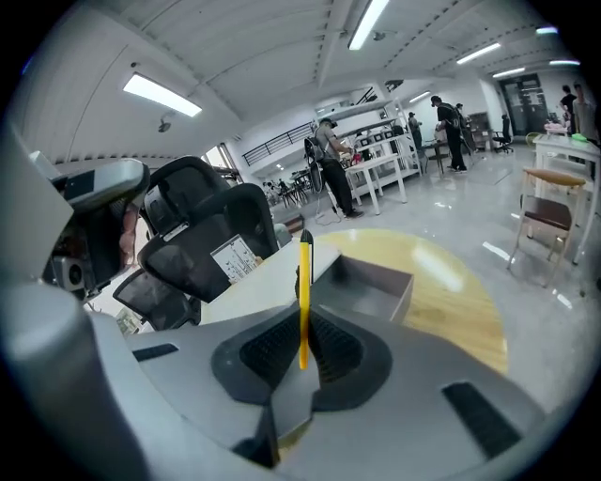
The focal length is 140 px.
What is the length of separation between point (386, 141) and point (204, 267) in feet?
11.314

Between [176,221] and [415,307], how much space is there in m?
0.529

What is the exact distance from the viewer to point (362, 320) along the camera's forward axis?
7.4 centimetres

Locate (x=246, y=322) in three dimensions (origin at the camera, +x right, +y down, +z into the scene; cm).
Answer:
(-3.3, 5.0, 7.2)

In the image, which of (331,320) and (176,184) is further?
(176,184)

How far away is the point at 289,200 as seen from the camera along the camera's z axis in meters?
3.952

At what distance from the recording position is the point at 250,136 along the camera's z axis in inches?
133.14

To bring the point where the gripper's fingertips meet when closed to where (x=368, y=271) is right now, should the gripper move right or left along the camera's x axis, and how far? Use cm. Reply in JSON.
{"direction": "right", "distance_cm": 10.4}

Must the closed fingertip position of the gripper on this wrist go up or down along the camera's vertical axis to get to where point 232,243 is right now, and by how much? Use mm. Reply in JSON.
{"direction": "up", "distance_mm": 35}

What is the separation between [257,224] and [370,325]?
431 mm

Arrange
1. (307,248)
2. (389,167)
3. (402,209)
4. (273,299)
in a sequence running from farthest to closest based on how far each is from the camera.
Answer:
(389,167)
(402,209)
(273,299)
(307,248)

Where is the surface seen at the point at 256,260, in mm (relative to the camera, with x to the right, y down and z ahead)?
(-130, 66, 375)

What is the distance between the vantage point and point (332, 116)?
2266 mm

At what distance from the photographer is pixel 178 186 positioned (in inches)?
11.42

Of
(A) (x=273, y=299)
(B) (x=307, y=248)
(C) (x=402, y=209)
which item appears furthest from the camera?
(C) (x=402, y=209)

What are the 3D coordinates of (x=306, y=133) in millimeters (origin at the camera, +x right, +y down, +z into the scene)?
(73, -2846, 3403)

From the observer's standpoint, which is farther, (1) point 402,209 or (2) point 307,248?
(1) point 402,209

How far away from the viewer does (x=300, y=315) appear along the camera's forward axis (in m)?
0.097

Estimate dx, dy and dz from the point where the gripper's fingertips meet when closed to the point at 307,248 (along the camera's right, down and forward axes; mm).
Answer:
(10, -44, 7)

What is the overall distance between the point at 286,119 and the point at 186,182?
423.4 centimetres

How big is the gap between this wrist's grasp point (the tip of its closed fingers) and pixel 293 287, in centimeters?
9.3

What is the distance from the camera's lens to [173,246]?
0.320 meters

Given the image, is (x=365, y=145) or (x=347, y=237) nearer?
(x=347, y=237)

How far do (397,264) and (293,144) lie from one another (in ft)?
13.834

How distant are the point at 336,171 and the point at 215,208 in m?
1.912

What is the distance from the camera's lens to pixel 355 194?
2.614 meters

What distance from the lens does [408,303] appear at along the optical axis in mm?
157
